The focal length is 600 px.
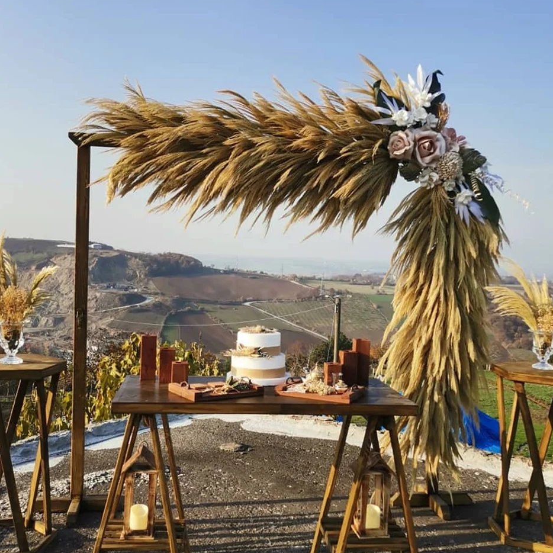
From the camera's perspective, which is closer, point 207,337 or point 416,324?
point 416,324

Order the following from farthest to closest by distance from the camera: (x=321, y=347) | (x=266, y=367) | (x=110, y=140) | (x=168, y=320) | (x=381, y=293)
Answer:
(x=168, y=320)
(x=321, y=347)
(x=381, y=293)
(x=110, y=140)
(x=266, y=367)

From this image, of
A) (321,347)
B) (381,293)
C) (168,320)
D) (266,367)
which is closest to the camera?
(266,367)

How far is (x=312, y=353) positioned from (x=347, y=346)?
0.70 meters

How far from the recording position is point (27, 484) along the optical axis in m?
3.93

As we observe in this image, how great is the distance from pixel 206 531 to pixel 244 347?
46.5 inches

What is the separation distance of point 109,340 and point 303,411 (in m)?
5.66

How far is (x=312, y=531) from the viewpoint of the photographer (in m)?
3.35

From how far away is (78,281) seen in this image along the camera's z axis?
3.49 metres

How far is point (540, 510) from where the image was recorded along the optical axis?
3418mm

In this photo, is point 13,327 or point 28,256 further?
point 28,256

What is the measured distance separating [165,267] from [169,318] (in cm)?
105

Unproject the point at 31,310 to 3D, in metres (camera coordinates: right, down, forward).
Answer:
(-1.28, 0.18, 3.11)

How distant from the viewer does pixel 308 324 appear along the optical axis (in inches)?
188

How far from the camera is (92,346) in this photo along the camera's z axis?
26.7ft

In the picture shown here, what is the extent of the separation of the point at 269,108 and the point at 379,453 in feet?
6.37

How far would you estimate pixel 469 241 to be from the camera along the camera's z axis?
133 inches

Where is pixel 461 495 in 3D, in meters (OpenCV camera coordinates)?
(1.19, 1.41, 3.82)

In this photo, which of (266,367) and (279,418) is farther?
(279,418)

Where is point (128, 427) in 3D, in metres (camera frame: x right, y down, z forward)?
(-0.68, 0.70, 2.73)

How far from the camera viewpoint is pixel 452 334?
3404 millimetres

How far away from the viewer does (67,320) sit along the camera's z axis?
13.8 feet

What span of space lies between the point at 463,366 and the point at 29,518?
2.61 metres
